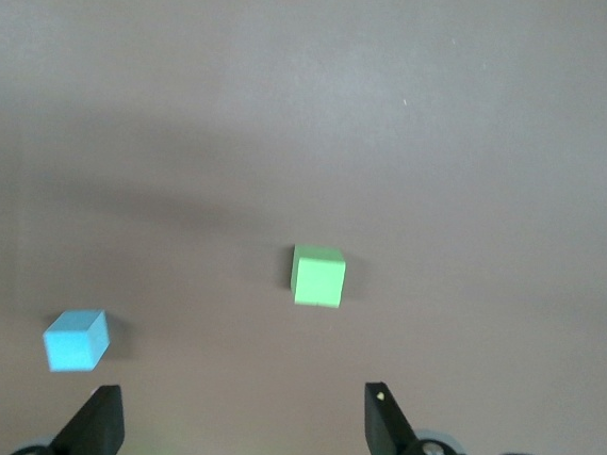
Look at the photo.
From which side should air be blown at the loose blue block seen at (76,339) to move it away from the photo's middle, left or right?

right

Is it true or false that the green cube seen at (316,275) lies on the side of the loose blue block seen at (76,339) opposite the left?

true

